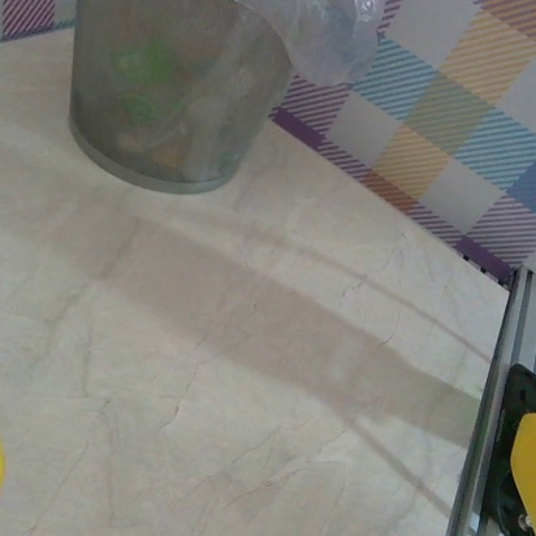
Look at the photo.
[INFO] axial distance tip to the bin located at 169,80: 42 centimetres
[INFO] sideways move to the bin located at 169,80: 8 centimetres left
